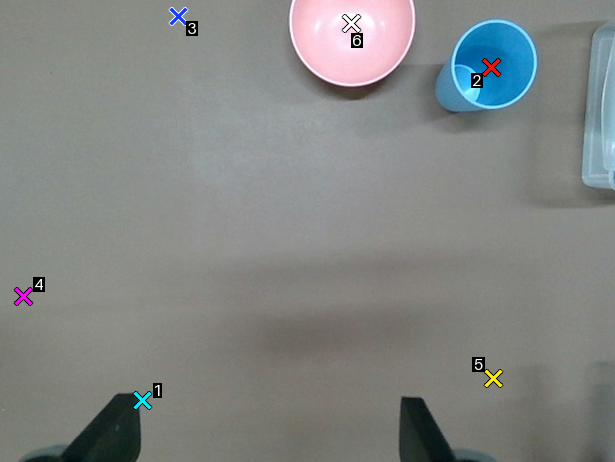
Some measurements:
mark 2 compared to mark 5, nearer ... mark 2
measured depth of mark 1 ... 57.9 cm
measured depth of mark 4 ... 56.5 cm
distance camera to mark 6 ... 52.2 cm
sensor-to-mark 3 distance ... 53.3 cm
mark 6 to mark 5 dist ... 48.0 cm
